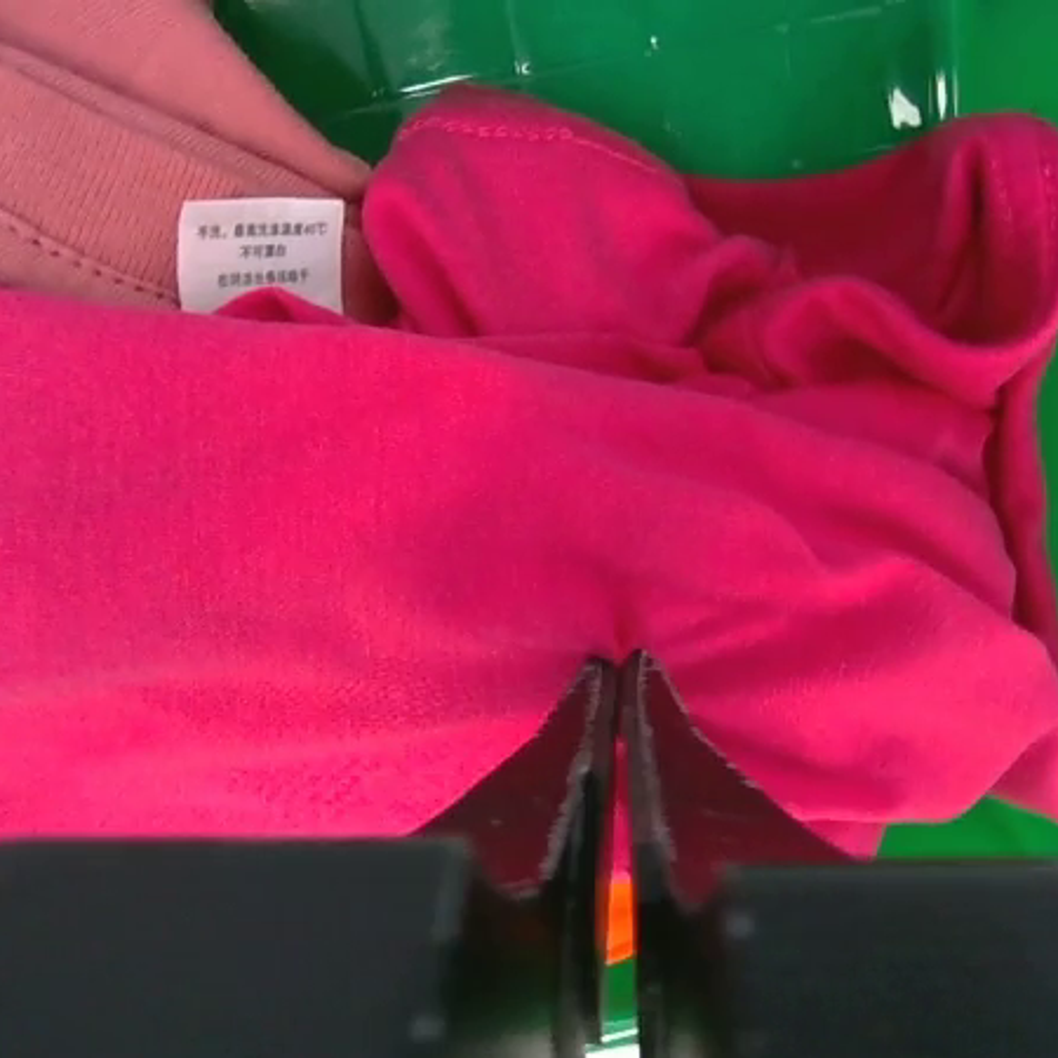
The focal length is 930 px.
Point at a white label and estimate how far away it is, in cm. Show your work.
Pixel: (240, 248)
Edges: (177, 255), (339, 255)
Size in the image = 339 − 177 = 162 px
True size ≈ 2.6 cm
Depth = focal length × true size / size in the image = 930 × 2.6 / 162 = 14.9 cm
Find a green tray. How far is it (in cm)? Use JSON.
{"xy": [741, 88], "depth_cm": 18.5}
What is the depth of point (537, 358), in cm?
15.9
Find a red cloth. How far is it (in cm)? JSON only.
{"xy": [240, 574], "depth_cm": 14.0}
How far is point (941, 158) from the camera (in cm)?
16.4
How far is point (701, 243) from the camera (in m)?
0.175
